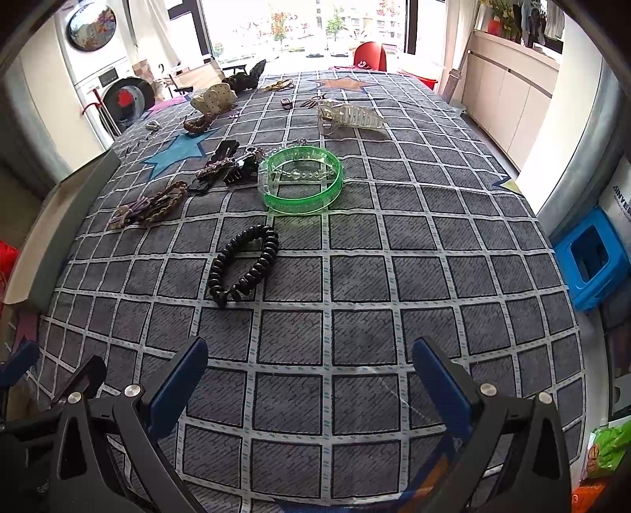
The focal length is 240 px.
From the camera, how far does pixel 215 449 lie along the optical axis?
0.335 feet

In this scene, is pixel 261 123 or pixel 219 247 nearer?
pixel 219 247

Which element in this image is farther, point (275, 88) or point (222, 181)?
point (275, 88)

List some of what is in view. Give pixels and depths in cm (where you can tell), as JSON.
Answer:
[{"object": "checked table", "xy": [355, 276], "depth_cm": 15.5}, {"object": "black coiled hair tie", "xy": [245, 263]}]

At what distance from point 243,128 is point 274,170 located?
0.420ft

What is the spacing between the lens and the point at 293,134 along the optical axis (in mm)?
260

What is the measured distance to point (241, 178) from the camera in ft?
0.72

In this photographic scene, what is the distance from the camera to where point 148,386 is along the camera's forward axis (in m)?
0.07

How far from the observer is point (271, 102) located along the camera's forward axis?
0.34 metres

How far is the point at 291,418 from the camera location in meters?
0.11

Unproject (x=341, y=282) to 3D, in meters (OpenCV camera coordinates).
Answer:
(0.021, 0.008, 0.154)

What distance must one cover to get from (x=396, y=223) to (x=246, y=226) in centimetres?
11.7

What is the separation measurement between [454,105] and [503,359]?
2.18 meters

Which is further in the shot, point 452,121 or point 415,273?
point 452,121

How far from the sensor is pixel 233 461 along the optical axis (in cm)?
9.8

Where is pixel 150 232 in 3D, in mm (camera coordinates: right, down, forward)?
(-154, -36, 198)

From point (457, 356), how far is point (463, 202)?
14.1 cm

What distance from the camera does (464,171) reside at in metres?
0.21
